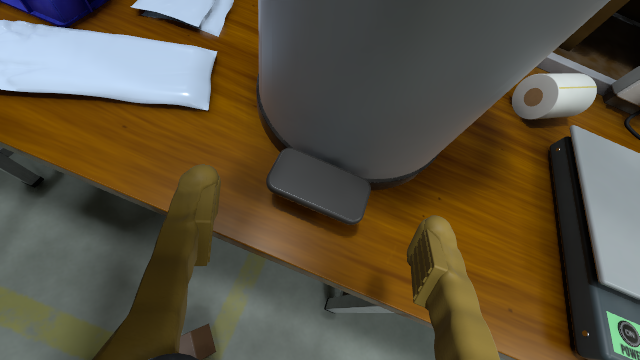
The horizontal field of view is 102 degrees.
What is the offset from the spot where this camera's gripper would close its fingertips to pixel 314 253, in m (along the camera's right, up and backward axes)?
(-0.006, -0.054, -0.119)

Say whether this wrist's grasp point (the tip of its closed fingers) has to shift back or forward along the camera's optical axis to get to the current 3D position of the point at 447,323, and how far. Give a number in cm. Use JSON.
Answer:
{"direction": "back", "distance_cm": 4.9}

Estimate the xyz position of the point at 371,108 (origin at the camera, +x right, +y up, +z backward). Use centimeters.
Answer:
(3.7, 5.1, -18.5)

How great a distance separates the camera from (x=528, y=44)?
0.465ft

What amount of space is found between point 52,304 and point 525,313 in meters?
1.27

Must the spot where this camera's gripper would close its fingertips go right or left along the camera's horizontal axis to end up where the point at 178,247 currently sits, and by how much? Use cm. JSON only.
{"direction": "left", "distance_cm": 4.4}

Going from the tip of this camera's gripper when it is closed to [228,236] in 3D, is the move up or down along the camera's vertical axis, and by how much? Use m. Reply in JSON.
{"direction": "down", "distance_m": 0.036}

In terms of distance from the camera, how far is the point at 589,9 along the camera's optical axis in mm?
134

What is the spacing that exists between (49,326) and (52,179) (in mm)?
544

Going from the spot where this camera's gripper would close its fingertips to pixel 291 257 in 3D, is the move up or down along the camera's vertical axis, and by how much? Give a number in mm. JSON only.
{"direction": "down", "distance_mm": 56}

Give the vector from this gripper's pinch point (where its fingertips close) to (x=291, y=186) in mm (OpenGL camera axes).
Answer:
(-26, 12, -97)

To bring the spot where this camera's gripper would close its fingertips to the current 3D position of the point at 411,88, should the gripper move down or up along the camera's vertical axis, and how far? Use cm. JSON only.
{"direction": "up", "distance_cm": 7.6}

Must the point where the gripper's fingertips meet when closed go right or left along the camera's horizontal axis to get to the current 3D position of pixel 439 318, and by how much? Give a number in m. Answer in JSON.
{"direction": "right", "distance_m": 0.043}

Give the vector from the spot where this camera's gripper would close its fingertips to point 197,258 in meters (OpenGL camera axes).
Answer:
(-0.046, -0.012, 0.038)

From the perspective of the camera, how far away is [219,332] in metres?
0.91

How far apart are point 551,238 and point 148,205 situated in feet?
1.50

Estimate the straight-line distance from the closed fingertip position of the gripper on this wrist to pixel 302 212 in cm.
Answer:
13.7

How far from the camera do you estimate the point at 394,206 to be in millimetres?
295

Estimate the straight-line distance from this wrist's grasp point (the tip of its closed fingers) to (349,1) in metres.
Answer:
0.11

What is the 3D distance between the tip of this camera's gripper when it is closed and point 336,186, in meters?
0.11
